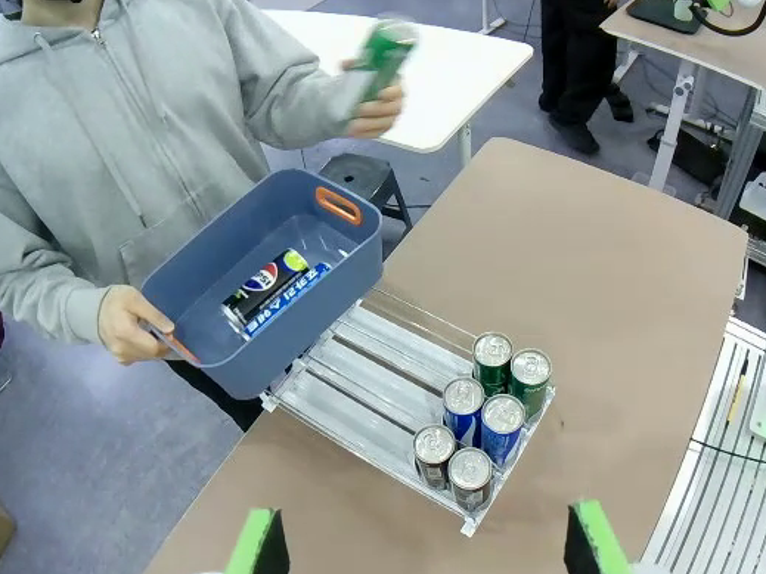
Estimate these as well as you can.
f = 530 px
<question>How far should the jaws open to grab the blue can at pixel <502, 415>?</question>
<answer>5 centimeters.</answer>
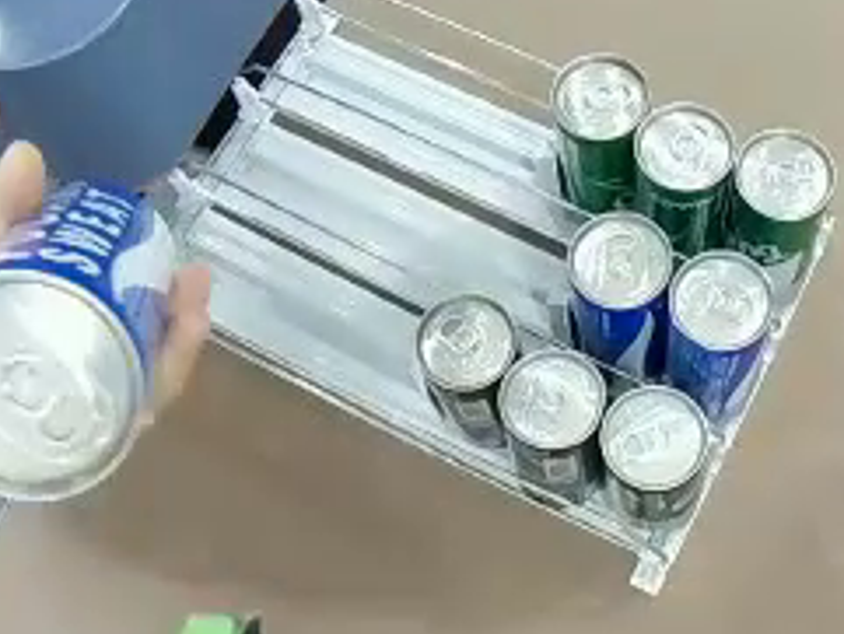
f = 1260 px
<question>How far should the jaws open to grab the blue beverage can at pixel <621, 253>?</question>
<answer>4 centimeters.</answer>
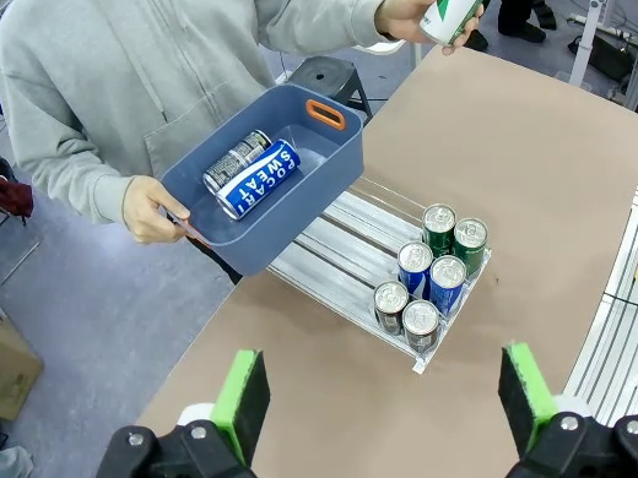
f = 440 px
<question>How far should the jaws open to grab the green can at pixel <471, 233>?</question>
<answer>5 centimeters.</answer>
